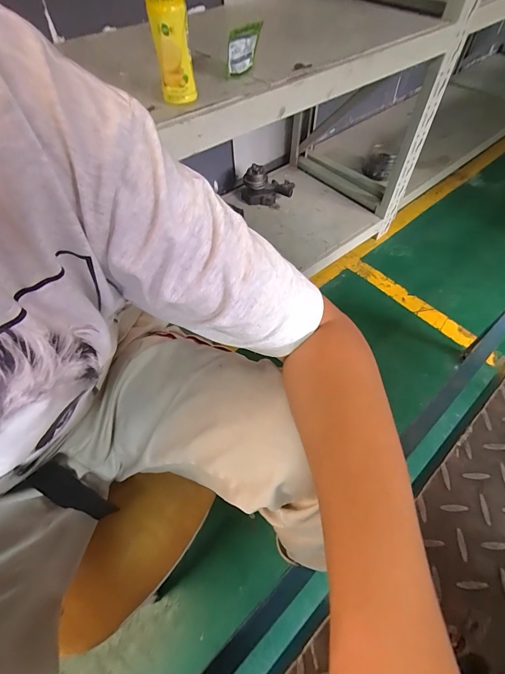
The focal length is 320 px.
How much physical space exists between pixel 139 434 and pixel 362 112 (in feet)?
5.869

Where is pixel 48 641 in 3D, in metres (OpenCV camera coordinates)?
(-0.202, 0.302, 0.320)

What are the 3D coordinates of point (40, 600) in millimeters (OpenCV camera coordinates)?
(-220, 274, 335)

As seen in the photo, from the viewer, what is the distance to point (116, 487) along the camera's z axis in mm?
542

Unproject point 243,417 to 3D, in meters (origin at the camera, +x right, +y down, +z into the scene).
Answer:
(-0.008, 0.070, 0.281)

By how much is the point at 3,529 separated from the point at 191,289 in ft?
1.108

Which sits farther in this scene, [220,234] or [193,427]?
[193,427]

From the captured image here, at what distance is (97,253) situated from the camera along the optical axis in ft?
0.637

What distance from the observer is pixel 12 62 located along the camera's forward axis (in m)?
0.138

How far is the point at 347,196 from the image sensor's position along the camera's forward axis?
4.714ft

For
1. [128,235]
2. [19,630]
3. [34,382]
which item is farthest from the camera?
[19,630]

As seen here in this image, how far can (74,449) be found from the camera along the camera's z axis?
38.9cm

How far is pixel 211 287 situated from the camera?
0.695 feet

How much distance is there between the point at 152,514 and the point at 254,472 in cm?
34.6

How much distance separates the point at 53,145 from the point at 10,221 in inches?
1.70

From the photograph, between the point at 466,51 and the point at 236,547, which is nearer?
the point at 236,547

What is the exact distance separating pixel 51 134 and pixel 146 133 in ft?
0.156

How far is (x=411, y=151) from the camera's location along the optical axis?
1148 millimetres

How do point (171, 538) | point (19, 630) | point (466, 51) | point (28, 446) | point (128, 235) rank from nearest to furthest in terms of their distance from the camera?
point (128, 235) → point (28, 446) → point (19, 630) → point (171, 538) → point (466, 51)

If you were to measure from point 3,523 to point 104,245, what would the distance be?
1.090ft

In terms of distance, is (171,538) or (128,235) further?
(171,538)

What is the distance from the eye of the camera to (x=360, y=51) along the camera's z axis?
2.354ft

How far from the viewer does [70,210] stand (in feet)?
0.542
